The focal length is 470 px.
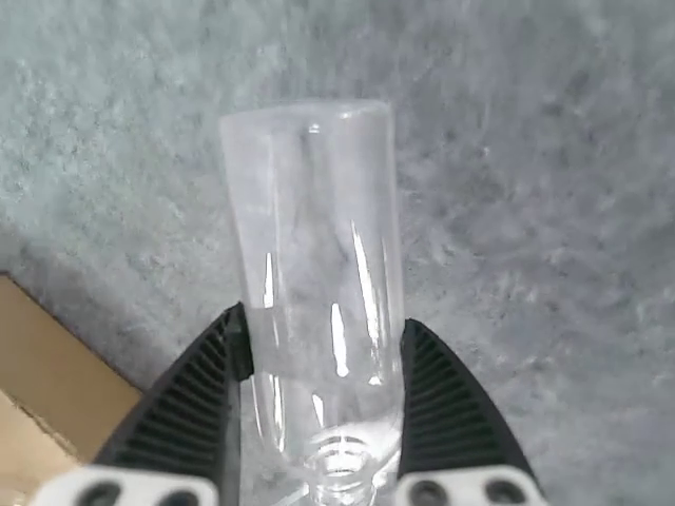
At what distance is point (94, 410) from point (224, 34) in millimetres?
178

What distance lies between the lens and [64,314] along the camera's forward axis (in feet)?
0.816

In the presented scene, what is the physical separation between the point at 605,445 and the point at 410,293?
8.7 centimetres

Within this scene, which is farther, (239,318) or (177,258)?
(177,258)

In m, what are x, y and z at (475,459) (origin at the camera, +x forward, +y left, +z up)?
(0.085, -0.023, -0.036)

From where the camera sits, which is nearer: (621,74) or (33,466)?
(621,74)

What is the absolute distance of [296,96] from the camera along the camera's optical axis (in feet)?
0.669

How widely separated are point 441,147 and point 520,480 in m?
0.134

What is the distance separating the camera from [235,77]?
8.36 inches

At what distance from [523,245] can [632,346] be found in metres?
0.050

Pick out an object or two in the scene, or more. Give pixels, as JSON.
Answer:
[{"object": "clear plastic bottle", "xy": [310, 211]}]

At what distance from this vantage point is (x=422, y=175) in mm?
188

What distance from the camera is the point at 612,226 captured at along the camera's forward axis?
0.168m

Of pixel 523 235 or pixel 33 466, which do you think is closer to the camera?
pixel 523 235

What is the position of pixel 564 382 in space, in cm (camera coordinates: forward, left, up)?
(17.4, -7.9, -4.7)

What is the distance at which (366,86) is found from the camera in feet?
0.637

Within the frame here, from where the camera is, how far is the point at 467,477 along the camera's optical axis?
77 millimetres

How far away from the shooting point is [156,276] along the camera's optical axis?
0.748 ft
